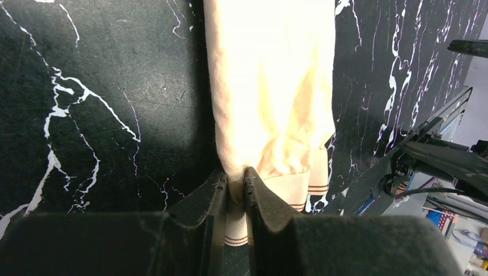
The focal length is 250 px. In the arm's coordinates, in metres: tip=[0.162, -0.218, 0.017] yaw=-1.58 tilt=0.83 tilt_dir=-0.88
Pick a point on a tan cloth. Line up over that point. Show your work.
Tan cloth: pixel (271, 35)
Spot straight below the gripper: (229, 166)
Gap right in the picture ≈ 0.017 m
Gap up in the picture ≈ 0.075 m
Picture right, in the arm's axes = (cos(yaw), sin(yaw)) = (cos(-1.58), sin(-1.58)) = (-0.009, -1.000)
Picture up, in the arm's axes = (-sin(yaw), cos(yaw)) = (1.000, -0.009)
Move = gap right × picture right + gap up × picture up = 0.017 × (-0.009, -1.000) + 0.075 × (1.000, -0.009) = (0.075, -0.018) m
Goal = tip + move = (0.162, -0.218) + (0.075, -0.018) = (0.237, -0.236) m
Length of the move = √(0.075² + (-0.018)²) = 0.077 m
Lined up before the move (within 0.02 m)? 0.077 ≥ 0.02, so no
